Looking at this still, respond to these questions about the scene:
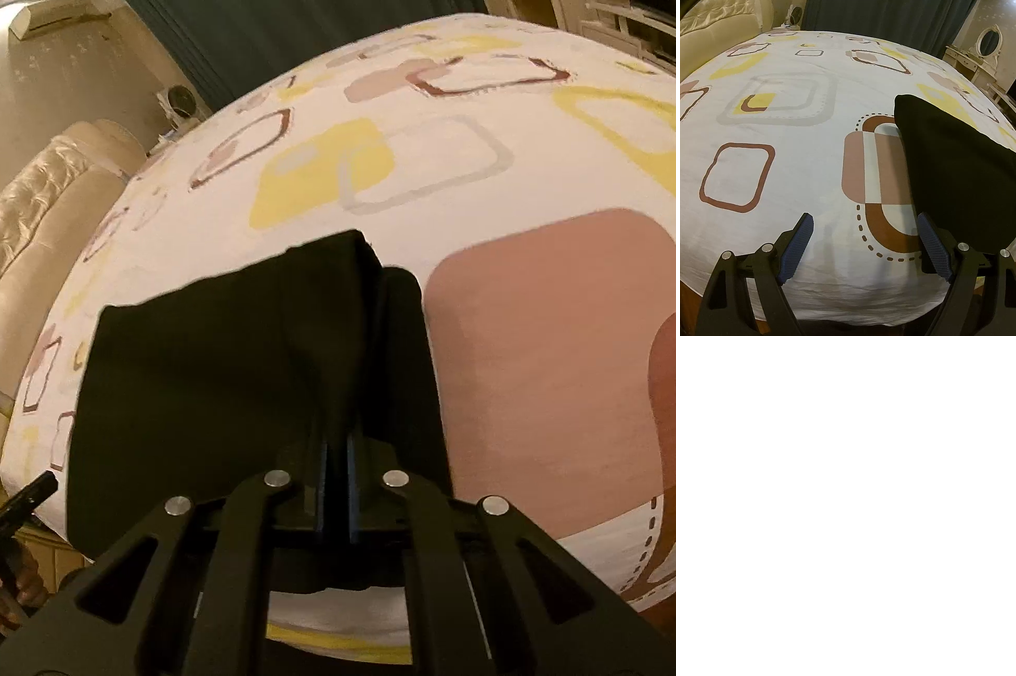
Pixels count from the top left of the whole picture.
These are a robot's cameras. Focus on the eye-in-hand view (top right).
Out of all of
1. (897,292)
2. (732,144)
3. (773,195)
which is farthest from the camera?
(732,144)

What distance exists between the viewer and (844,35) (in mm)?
938

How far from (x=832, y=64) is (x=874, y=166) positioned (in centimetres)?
39.1

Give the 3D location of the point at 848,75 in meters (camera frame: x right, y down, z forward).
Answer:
(-0.005, -0.248, 0.377)

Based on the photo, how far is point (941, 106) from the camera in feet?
1.230

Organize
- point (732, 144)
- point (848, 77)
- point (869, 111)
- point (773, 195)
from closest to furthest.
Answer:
1. point (773, 195)
2. point (732, 144)
3. point (869, 111)
4. point (848, 77)

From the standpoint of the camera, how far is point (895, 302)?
110 millimetres

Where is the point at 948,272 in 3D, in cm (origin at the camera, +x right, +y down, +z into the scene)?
(4.8, 5.2, 5.4)

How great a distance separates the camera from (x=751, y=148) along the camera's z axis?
19.3 centimetres

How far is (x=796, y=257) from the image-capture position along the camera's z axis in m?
0.082

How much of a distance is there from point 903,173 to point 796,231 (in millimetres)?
158

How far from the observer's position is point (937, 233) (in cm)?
8.0

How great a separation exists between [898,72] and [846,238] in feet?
1.832

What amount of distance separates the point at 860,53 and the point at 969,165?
646mm

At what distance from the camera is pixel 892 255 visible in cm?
13.9

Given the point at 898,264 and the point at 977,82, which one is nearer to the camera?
the point at 898,264

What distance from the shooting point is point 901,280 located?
123 millimetres

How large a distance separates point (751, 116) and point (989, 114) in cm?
86.8

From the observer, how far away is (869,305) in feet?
0.353

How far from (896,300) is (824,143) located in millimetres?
209

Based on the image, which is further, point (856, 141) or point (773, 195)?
point (856, 141)

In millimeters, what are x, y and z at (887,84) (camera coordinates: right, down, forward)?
(101, -229, 382)

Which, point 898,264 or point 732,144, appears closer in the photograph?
point 898,264
